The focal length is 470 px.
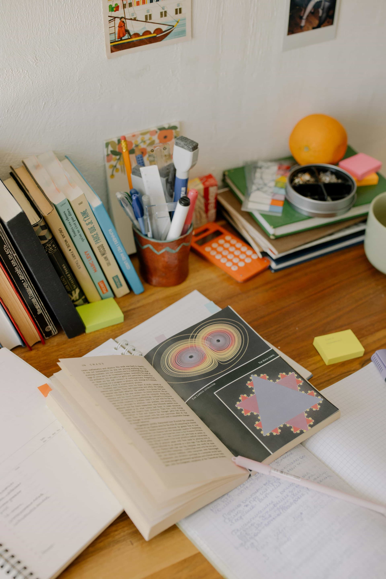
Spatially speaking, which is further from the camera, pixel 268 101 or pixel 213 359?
pixel 268 101

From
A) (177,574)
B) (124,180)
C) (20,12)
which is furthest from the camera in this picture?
(124,180)

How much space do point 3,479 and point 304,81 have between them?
95 centimetres

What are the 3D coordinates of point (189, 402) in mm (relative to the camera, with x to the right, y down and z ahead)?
(-5, 169, 698)

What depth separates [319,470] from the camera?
2.13ft

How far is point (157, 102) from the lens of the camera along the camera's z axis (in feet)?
2.90

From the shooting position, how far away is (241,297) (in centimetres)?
92

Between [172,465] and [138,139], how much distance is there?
607 millimetres

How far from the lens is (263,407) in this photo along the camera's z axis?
2.25ft

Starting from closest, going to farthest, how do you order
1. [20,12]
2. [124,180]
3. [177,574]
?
[177,574], [20,12], [124,180]

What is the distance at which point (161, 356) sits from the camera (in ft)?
2.49

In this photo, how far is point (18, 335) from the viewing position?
2.62ft

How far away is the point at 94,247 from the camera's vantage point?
2.74 feet

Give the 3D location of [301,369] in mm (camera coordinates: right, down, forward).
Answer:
(182, 135, 784)

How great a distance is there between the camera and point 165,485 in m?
0.54

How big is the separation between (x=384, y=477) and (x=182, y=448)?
11.0 inches

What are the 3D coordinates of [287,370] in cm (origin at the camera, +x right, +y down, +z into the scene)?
(15, 13, 73)

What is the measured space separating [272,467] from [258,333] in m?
0.24

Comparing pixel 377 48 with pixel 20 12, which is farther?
pixel 377 48

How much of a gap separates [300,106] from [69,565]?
0.98 m

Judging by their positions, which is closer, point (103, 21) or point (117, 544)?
point (117, 544)

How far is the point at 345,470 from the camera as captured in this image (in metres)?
0.65

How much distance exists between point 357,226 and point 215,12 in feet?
1.67
